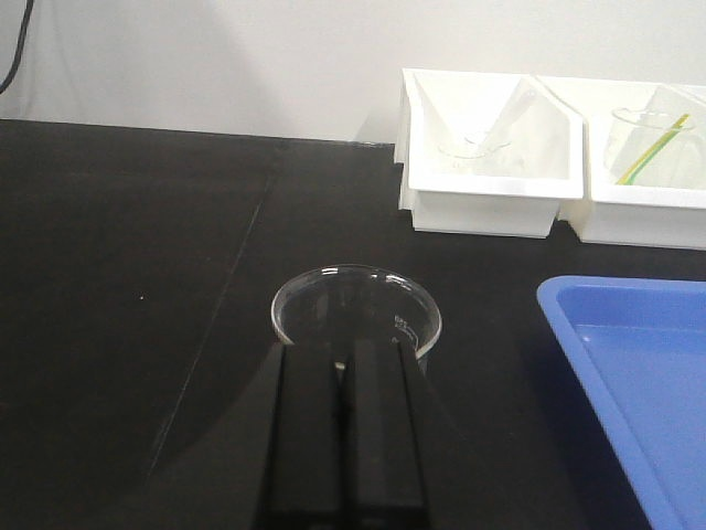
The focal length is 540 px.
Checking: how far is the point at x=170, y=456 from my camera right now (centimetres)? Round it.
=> Maybe 29cm.
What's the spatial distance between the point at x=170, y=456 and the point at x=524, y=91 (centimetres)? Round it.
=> Just about 53cm.
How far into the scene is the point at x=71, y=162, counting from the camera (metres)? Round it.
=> 0.64m, roughly.
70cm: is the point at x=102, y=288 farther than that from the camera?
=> Nope.
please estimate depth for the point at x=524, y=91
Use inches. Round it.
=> Its depth is about 25in.
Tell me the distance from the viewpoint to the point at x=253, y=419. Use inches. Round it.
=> I'd estimate 3in.
